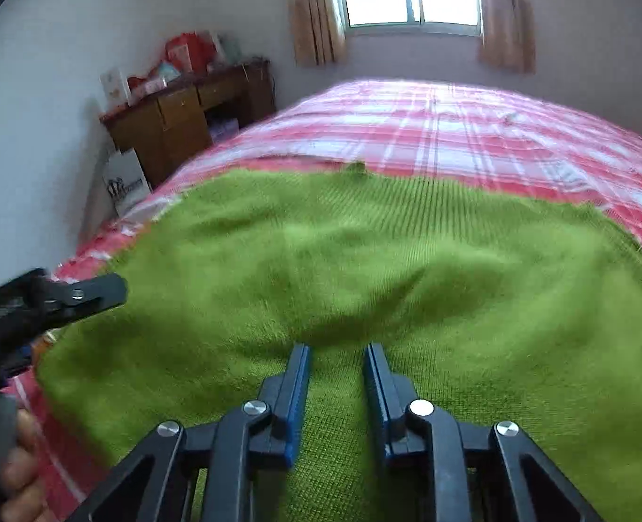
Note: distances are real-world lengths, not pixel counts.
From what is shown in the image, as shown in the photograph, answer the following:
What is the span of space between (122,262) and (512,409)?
0.818 feet

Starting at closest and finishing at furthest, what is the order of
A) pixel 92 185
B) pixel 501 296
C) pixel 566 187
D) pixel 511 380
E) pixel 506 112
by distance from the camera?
pixel 511 380 → pixel 501 296 → pixel 566 187 → pixel 506 112 → pixel 92 185

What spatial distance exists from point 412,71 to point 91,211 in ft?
7.28

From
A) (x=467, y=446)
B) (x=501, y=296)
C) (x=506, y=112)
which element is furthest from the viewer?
(x=506, y=112)

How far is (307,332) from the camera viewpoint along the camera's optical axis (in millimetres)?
128

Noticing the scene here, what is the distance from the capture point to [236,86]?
1591 mm

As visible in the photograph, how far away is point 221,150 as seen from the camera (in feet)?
1.47

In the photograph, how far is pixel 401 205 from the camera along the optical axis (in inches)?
8.19

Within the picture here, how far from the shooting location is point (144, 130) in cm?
123.2

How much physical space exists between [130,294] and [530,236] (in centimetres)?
26.4

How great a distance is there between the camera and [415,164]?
28.6 centimetres

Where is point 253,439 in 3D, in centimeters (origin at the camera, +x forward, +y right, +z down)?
(6.6, -1.9, 4.8)

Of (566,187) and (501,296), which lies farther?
(566,187)

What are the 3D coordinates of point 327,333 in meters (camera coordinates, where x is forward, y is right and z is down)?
(0.127, 0.003, 0.032)

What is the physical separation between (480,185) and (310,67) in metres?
2.04

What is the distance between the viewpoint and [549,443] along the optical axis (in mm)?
65

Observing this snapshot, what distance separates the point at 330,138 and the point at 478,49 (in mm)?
1779

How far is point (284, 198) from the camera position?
22.6 cm

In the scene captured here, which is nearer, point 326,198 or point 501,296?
point 501,296

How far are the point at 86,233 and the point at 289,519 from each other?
190.3 cm

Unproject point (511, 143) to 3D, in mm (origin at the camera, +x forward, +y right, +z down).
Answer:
(330, 274, -177)

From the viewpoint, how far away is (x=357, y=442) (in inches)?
3.56
